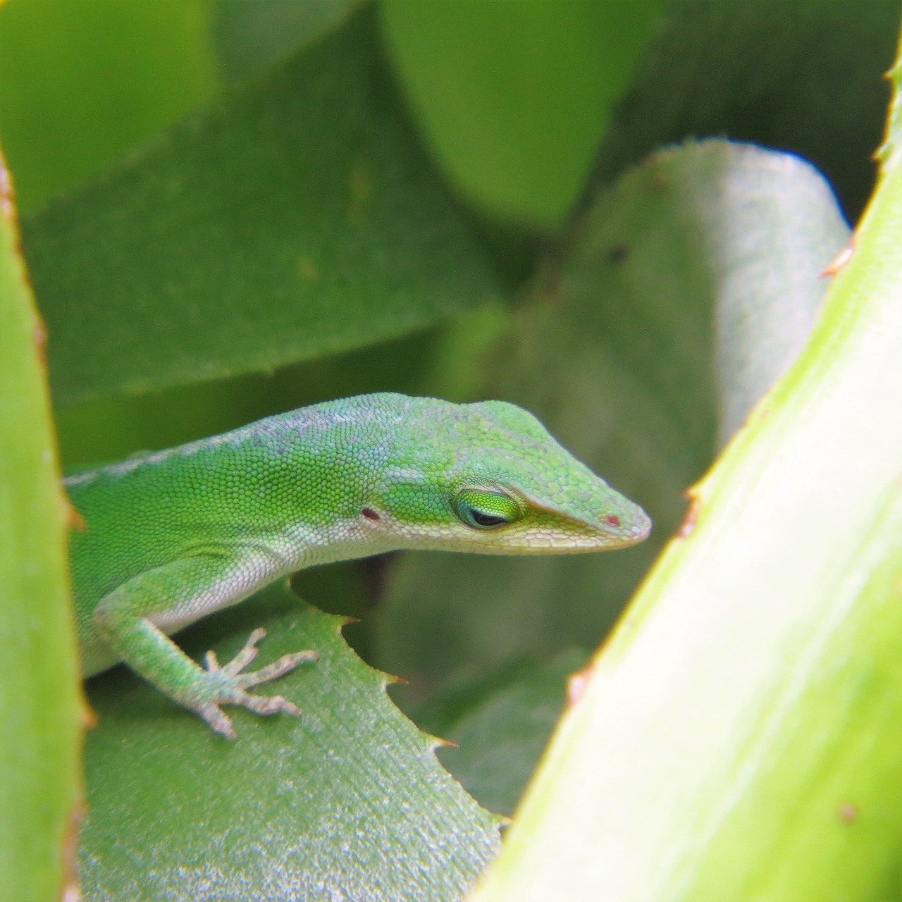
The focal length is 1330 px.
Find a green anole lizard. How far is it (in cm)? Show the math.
Pixel: (314, 519)
Opposite edges: (75, 583), (571, 456)
Span in the image = √((571 - 75)² + (583 - 456)²) = 512 px
Actual span ≈ 3.3 cm
Depth = focal length × actual span / span in the image = 1330 × 3.3 / 512 = 8.6 cm
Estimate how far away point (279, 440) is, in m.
0.086
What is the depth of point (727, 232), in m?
0.080
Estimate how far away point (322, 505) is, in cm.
8.7
